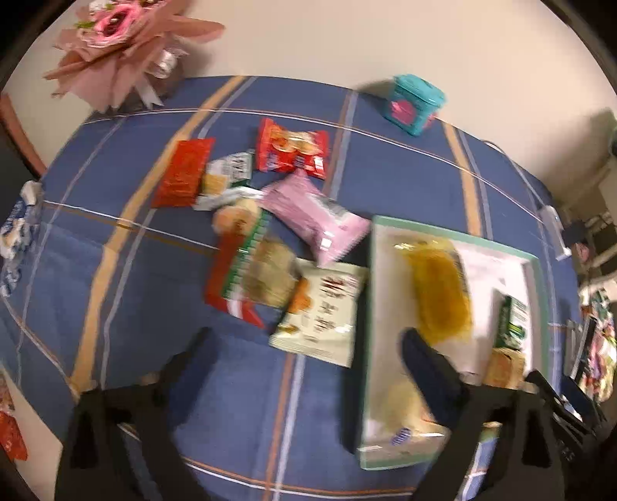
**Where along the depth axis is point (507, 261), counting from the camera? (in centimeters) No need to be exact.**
Looks like 25 centimeters.

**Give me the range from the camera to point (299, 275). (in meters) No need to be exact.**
0.20 meters or so.

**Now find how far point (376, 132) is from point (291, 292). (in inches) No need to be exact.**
11 inches

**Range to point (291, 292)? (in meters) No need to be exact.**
0.20 meters.

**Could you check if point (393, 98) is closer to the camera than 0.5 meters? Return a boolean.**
true

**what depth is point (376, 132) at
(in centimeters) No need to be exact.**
Close to 31 centimeters.

